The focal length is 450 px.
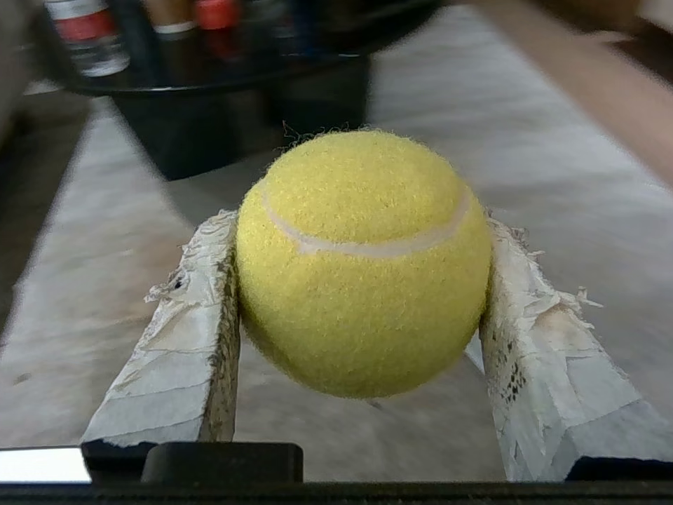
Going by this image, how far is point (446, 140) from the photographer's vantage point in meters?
1.302

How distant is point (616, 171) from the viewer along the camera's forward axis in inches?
45.66

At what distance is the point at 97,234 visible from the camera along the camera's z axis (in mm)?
1133

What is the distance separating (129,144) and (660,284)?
1440mm

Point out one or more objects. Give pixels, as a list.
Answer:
- tennis ball [362, 259]

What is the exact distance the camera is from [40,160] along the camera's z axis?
137.6 centimetres

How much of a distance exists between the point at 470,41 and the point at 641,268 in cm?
115.1

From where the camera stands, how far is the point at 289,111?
1.124 meters

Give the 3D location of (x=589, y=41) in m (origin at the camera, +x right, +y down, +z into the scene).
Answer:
(0.901, -0.753, 1.655)

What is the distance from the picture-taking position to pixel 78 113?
1550mm

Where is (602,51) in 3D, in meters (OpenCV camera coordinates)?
(0.915, -0.693, 1.600)

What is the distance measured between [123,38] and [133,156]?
1.816ft

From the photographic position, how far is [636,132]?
126.9cm

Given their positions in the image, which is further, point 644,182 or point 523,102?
point 523,102

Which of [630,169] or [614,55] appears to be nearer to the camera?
[630,169]

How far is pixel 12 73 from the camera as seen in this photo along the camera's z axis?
51.97 inches

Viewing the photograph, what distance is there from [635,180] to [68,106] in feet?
5.844

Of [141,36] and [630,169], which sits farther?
[630,169]
